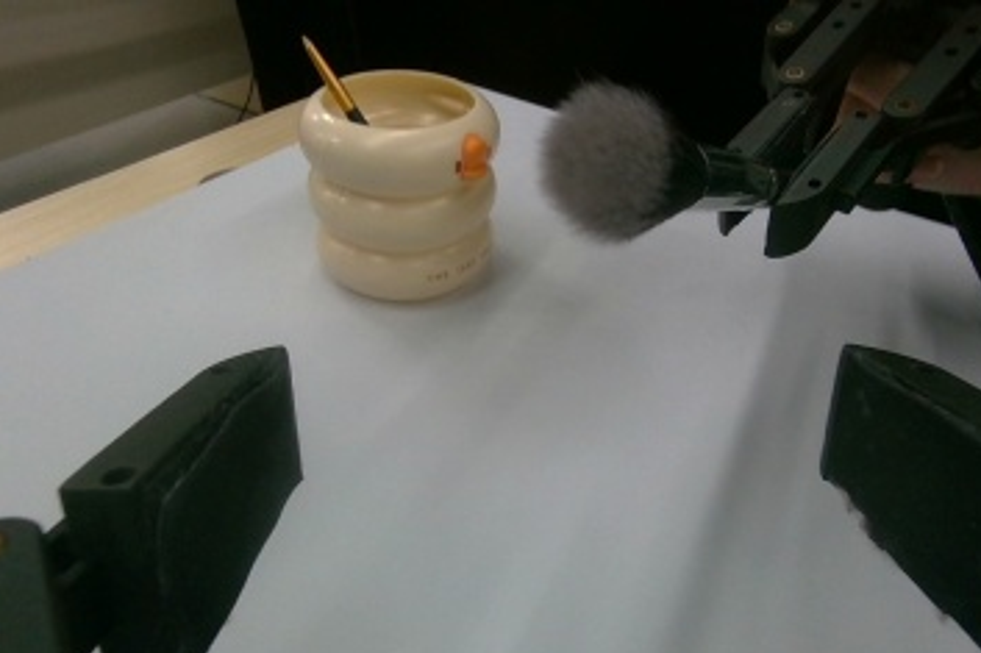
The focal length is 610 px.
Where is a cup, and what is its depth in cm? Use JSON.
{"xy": [401, 179], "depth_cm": 28.0}
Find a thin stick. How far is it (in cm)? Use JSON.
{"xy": [334, 84], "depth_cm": 30.6}
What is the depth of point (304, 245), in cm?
37.2
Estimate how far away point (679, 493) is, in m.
0.255
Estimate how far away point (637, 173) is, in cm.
9.1
